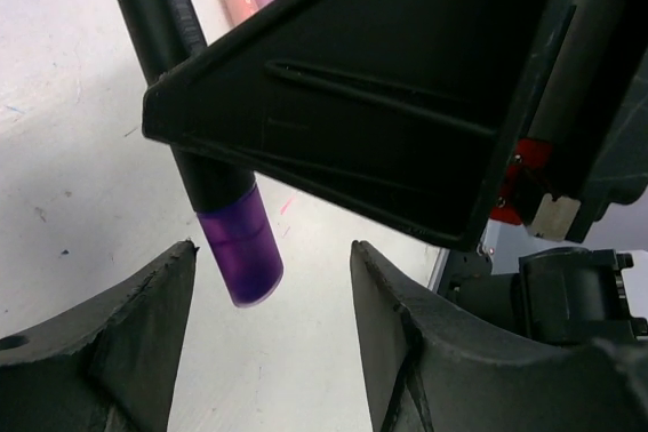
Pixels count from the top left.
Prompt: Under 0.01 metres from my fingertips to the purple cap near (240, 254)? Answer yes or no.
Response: No.

